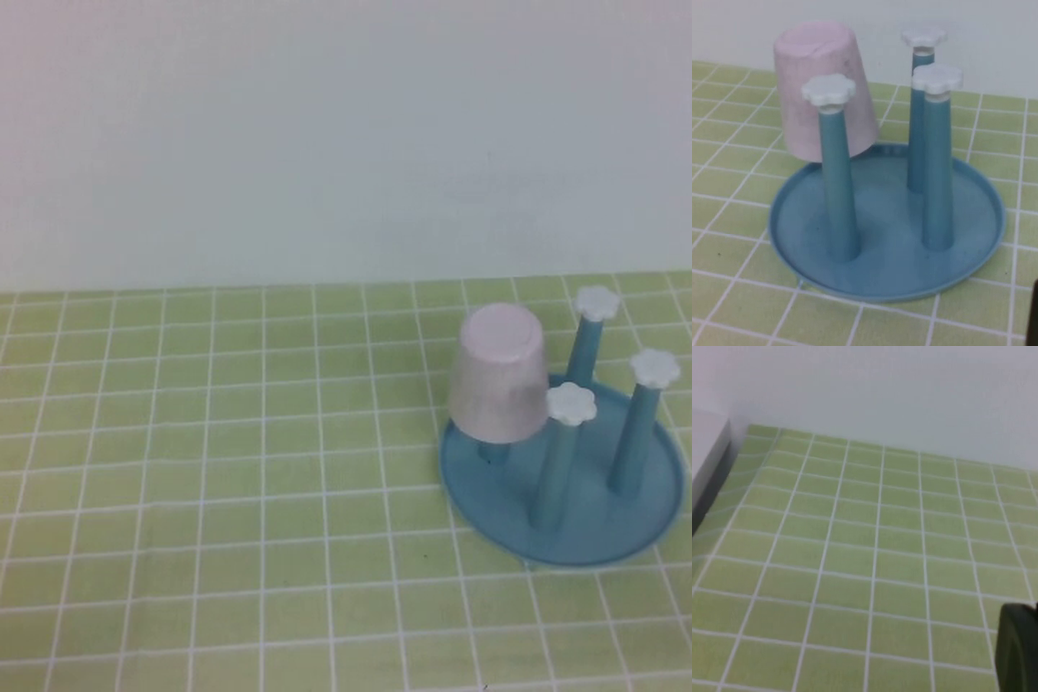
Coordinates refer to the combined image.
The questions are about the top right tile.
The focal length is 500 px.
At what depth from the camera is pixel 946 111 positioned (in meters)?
0.320

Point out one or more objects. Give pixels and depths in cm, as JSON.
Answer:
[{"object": "cup stand", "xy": [969, 250], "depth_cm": 38.9}]

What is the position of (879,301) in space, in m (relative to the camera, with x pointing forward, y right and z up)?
(0.353, 0.010, -0.091)

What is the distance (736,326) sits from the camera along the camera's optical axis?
347mm

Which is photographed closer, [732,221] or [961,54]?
[732,221]

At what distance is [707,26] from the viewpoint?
0.661m

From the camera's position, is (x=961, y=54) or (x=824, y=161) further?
(x=961, y=54)

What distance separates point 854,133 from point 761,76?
1.088 feet

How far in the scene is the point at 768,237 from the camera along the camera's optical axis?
418 millimetres

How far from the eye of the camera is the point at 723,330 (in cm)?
34.5

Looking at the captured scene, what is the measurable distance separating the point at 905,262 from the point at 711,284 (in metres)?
0.147

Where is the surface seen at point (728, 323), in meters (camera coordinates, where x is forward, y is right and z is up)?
(0.349, -0.095, -0.105)

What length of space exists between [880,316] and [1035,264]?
126mm

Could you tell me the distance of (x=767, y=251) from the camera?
405 mm

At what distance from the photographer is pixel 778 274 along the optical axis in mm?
384

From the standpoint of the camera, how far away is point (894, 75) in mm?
617

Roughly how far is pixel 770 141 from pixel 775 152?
23 millimetres

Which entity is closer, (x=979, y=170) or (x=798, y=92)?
(x=798, y=92)
